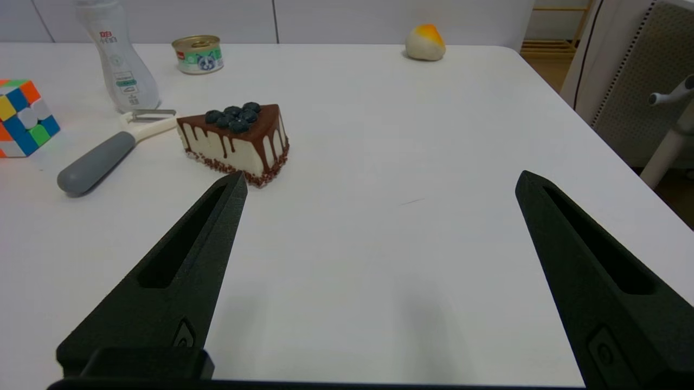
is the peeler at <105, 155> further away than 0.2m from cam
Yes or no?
Yes.
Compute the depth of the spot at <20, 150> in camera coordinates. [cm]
35.7cm.
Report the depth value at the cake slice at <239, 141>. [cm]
29.4cm.
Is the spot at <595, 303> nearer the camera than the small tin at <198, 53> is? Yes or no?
Yes.
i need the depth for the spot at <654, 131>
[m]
1.180m.
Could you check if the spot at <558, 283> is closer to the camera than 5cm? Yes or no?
No.
